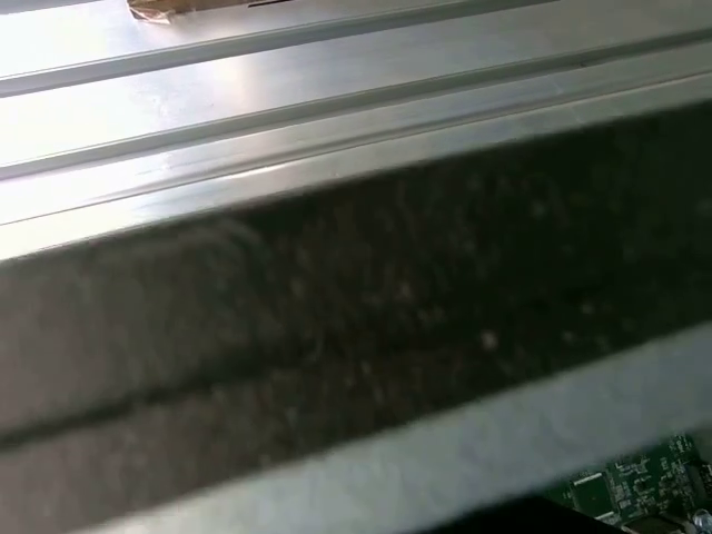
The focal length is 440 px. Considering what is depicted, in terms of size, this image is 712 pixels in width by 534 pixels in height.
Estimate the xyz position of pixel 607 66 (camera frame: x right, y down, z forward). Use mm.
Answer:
(134, -110, 232)

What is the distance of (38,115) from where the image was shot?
19.3 cm

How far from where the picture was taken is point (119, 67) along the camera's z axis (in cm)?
20.0

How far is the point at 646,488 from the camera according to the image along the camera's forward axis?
0.177m

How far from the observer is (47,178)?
19.1 centimetres

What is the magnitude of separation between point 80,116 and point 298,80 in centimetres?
10.0

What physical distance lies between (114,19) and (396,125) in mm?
140

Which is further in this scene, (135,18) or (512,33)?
(512,33)

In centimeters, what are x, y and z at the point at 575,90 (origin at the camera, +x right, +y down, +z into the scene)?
(11.5, -9.5, 22.8)

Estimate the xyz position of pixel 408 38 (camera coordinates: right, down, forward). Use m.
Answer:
(0.026, -0.118, 0.220)

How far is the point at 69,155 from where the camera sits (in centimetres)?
19.3

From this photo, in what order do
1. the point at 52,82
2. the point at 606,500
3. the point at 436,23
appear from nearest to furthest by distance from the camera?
the point at 606,500 → the point at 52,82 → the point at 436,23

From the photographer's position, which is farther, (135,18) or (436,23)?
(436,23)

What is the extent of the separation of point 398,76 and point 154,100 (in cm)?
11.7

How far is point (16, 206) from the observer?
7.40 inches

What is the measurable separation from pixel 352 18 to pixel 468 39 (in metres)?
0.061

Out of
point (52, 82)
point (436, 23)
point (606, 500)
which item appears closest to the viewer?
point (606, 500)

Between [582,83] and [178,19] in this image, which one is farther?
[582,83]

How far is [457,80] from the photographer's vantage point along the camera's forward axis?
0.221 m

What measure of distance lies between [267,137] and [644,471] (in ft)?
0.713

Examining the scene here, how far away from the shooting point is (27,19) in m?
0.196

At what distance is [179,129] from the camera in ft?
0.659

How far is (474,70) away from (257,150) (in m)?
0.117
